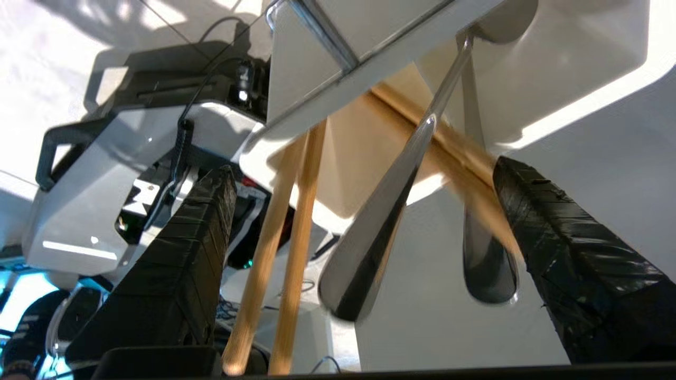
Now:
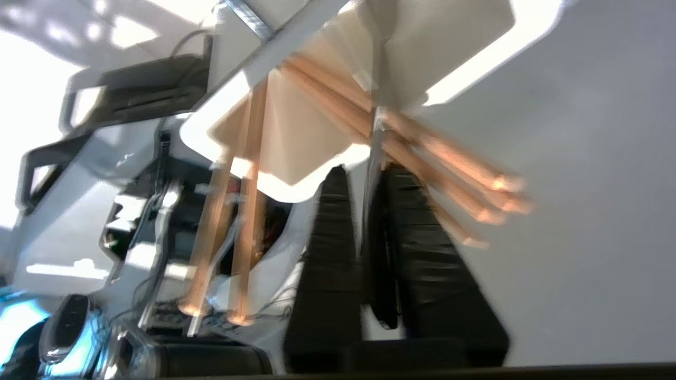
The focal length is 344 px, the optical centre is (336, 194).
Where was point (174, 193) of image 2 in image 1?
[192, 181]
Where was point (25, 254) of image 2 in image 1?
[42, 229]
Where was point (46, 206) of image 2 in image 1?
[65, 184]
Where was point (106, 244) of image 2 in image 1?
[122, 225]
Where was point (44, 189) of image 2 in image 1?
[64, 167]
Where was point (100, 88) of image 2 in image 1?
[127, 69]
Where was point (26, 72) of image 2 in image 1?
[55, 46]
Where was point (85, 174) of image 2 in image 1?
[105, 156]
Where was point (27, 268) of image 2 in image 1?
[43, 243]
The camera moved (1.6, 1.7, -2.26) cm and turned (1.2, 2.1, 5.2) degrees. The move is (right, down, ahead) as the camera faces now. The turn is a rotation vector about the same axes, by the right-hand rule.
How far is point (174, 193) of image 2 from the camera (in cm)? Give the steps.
In image 1: (192, 181)
Lens distortion: small
With the camera's turn undone = (192, 181) rotated by (-1.2, -2.1, -5.2) degrees = (177, 202)
Parallax in y = 202 − 193 = 9 px, too small to triangulate
Depth ≈ 66.7 cm
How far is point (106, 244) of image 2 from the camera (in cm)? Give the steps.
In image 1: (122, 225)
Lens distortion: small
With the camera's turn undone = (122, 225) rotated by (-1.2, -2.1, -5.2) degrees = (108, 253)
Parallax in y = 253 − 244 = 9 px, too small to triangulate
Depth ≈ 69.2 cm
